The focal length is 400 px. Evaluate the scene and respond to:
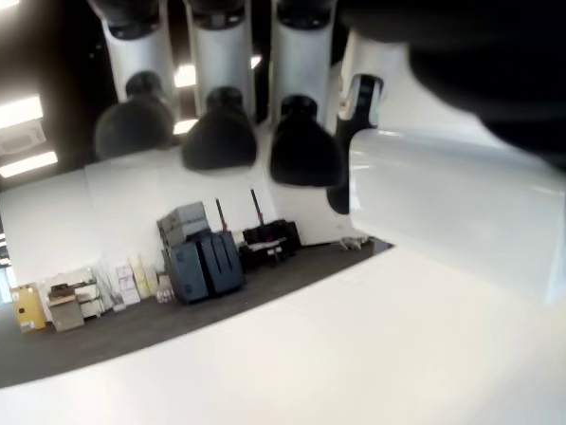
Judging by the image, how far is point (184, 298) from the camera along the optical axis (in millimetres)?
4402

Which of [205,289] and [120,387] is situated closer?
[120,387]

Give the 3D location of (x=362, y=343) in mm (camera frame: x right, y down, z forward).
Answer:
(66, 108, 310)

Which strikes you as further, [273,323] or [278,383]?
[273,323]

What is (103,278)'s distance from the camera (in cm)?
496.3

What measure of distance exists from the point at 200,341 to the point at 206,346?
3.7 centimetres

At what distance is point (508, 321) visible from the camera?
24.0cm

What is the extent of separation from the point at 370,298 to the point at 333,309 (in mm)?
44

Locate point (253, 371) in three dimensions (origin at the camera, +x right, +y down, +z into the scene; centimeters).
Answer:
(-2.5, 13.5, 31.8)

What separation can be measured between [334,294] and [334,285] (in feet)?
0.167

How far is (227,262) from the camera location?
4.560 meters

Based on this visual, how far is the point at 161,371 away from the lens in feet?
1.221

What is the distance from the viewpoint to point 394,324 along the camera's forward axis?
327 mm

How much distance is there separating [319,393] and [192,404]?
0.103 m

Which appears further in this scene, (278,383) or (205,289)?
(205,289)

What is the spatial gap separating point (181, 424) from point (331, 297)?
29.9 centimetres

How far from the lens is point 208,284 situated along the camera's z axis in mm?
4497

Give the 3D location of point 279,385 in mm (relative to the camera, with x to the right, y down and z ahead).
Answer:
(-2, 128, 274)

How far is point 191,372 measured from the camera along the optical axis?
35.1cm

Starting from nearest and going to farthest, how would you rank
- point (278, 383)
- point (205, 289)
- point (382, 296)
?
point (278, 383) < point (382, 296) < point (205, 289)

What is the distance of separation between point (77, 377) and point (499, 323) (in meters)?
0.449

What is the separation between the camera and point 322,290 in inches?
22.05

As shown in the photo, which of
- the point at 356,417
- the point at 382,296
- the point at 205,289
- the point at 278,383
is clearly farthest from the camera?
the point at 205,289
